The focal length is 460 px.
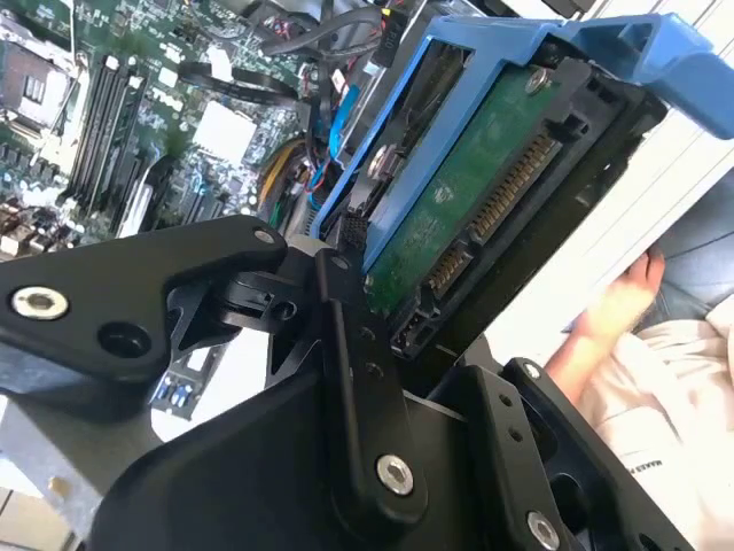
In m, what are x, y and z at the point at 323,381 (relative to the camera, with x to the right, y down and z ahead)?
(-0.008, 0.019, 0.082)

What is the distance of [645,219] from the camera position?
487 mm

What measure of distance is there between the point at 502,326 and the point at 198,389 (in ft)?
1.173

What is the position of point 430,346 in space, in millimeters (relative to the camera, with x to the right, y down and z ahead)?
(15, 17, 108)

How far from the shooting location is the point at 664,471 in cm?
63.5

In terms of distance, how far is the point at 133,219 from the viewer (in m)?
0.379

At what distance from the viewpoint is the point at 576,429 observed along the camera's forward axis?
0.102 m

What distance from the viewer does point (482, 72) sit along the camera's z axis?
11.5 cm

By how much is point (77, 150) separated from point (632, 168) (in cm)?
53.4

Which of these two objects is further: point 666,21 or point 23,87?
point 23,87

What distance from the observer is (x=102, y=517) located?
0.050 meters

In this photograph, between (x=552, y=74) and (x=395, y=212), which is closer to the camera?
(x=552, y=74)

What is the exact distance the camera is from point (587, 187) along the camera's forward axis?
0.086 meters

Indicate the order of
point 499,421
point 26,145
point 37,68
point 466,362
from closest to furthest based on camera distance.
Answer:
point 499,421, point 466,362, point 37,68, point 26,145

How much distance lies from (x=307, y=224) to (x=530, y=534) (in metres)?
0.285

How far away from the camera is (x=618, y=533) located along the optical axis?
0.082 meters

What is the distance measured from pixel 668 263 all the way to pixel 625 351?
0.165 metres

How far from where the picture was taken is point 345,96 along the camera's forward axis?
1.058 feet

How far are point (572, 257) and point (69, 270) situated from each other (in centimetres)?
52.2

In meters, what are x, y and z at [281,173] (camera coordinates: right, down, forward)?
(-0.067, -0.079, 0.357)

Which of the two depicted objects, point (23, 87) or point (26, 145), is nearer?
point (23, 87)

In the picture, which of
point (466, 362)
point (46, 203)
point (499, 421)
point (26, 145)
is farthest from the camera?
point (46, 203)
